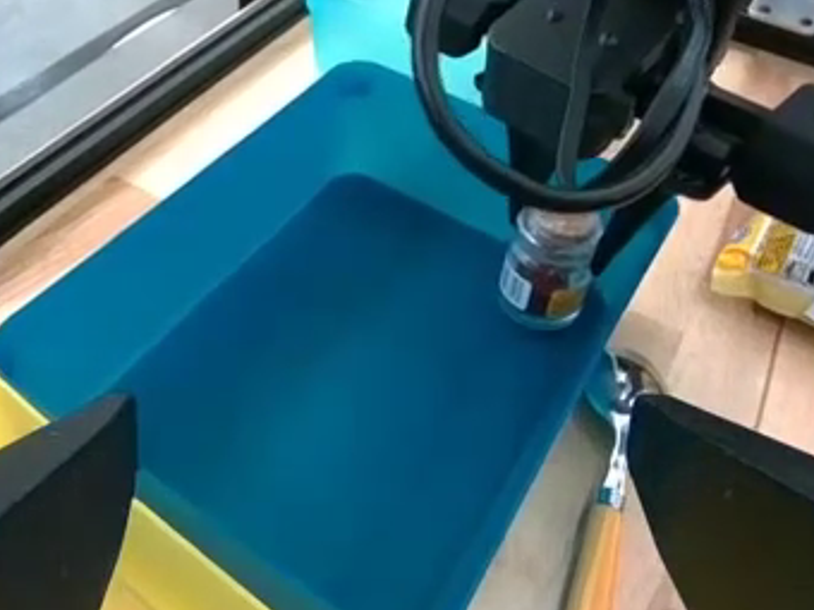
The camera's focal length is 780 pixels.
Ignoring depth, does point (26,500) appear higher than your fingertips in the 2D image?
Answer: No.
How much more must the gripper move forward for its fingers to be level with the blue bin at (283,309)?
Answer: Estimated 0.259 meters.
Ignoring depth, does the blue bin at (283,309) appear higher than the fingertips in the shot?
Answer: Yes.
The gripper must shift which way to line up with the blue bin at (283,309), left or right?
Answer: From what I can see, left.
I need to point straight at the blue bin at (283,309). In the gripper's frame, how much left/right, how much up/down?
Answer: The gripper should go 0.029 meters to the left and 0.084 meters down.
